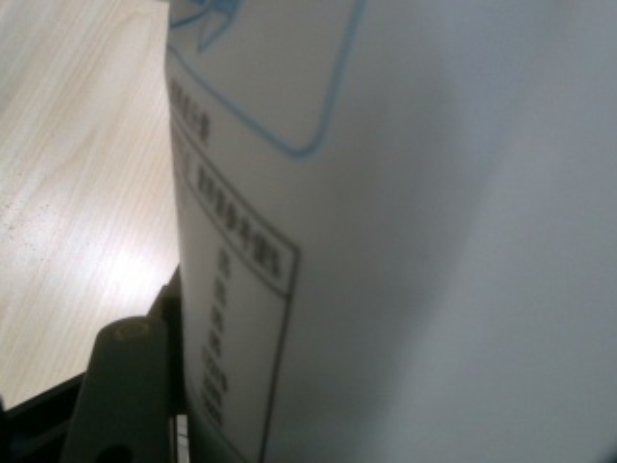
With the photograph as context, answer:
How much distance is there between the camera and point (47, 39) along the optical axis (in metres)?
0.147

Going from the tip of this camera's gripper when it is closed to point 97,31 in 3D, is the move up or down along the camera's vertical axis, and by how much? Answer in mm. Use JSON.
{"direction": "up", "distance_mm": 93}

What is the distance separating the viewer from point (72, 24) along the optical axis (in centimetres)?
15.8

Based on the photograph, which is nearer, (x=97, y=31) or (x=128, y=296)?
(x=97, y=31)

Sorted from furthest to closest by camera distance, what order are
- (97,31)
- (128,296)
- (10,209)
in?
1. (128,296)
2. (97,31)
3. (10,209)

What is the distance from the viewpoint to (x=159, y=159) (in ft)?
0.867

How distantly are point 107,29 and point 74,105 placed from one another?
1.52 inches

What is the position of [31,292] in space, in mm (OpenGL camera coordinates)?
(-121, -27, -173)

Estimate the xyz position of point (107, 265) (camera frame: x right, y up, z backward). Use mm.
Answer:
(-116, -19, -232)

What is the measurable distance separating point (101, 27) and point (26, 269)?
10.9 centimetres

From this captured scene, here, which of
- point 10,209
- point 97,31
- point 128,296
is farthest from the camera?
point 128,296

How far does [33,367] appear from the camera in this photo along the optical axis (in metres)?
0.187

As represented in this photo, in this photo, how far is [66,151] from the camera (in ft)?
0.569

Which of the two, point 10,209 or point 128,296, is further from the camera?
point 128,296

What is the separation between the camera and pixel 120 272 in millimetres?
250

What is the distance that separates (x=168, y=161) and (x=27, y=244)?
0.128 m

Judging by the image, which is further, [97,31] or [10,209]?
[97,31]

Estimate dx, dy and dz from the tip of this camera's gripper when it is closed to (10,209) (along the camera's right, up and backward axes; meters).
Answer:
(-0.113, 0.015, -0.037)

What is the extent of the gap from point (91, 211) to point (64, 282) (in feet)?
0.123

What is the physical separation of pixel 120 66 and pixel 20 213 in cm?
8.7

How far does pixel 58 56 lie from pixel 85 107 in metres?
0.027

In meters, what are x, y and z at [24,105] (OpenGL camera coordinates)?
(-0.104, 0.046, -0.144)

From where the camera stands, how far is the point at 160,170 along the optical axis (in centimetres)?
27.1

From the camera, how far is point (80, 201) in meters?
0.191

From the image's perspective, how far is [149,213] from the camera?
27.0 centimetres

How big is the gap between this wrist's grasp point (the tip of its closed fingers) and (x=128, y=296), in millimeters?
199
